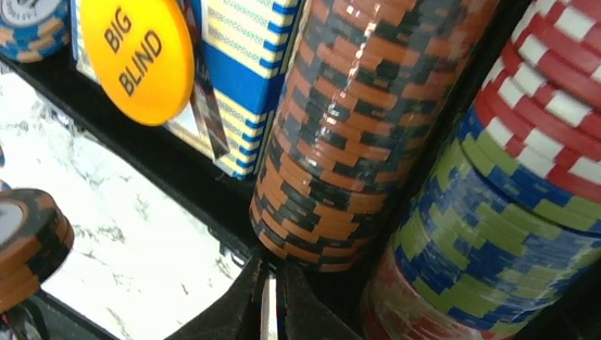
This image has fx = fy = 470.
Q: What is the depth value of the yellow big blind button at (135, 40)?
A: ~5.7 inches.
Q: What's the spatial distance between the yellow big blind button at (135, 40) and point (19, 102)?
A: ~7.7 inches.
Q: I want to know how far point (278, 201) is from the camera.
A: ~4.9 inches.
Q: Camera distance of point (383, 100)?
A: ~3.9 inches.
